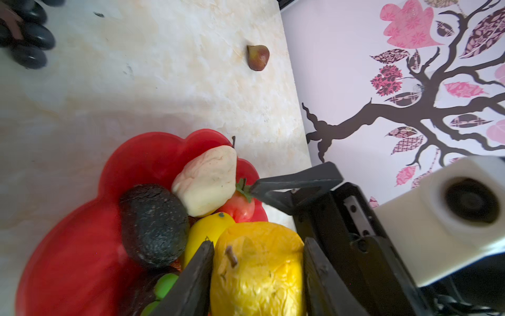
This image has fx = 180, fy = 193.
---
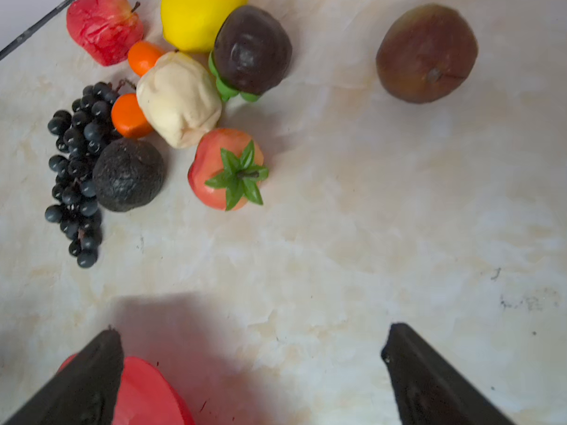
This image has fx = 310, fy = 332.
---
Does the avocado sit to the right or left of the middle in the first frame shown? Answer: Left.
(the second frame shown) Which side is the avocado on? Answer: Left.
